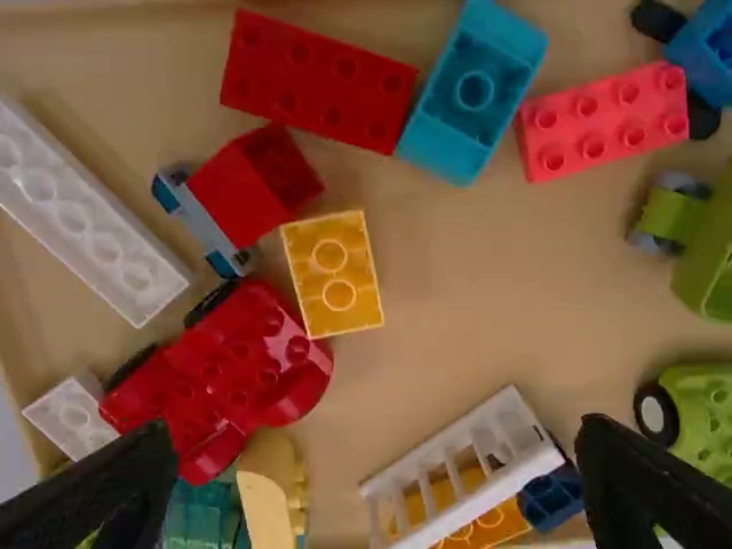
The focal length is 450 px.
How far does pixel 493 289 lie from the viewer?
0.205 m

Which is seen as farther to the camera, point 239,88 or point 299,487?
point 299,487

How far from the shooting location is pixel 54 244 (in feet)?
0.586

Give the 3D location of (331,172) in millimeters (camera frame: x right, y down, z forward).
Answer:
(-19, -45, 187)

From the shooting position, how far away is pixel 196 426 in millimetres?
189

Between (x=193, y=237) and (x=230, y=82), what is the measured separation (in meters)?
0.068

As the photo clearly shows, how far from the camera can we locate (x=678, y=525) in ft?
0.212

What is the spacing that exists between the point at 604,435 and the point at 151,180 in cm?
18.3

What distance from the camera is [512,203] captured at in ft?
0.635

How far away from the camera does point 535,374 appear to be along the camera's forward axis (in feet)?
0.718

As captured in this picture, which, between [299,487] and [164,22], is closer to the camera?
[164,22]

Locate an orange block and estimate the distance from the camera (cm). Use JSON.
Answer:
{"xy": [486, 525], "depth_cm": 21.7}

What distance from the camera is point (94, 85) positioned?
0.566 feet

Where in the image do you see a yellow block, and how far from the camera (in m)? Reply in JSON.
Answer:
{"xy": [333, 276], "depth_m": 0.179}

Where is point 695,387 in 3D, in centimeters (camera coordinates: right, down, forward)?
(14.8, 5.0, 20.4)

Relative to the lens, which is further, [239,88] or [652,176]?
[652,176]

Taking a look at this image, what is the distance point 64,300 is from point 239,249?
90 mm

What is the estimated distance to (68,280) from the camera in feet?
0.639

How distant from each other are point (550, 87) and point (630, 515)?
156 millimetres
